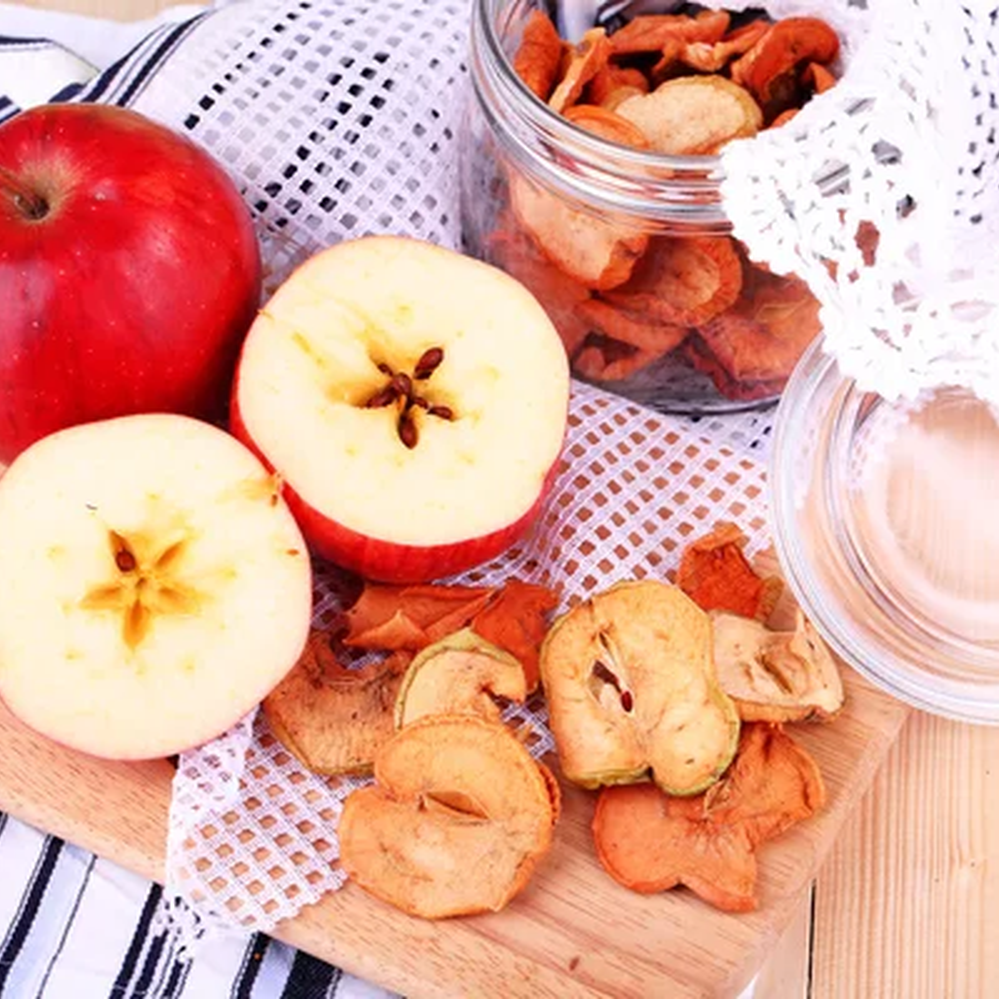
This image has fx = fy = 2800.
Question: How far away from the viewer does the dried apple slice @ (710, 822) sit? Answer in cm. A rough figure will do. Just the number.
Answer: 61

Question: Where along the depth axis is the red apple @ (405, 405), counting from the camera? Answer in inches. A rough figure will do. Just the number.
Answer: 25

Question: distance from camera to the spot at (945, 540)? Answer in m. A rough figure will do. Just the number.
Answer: 0.67

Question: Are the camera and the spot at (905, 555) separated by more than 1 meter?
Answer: no

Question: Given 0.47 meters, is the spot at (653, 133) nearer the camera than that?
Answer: no

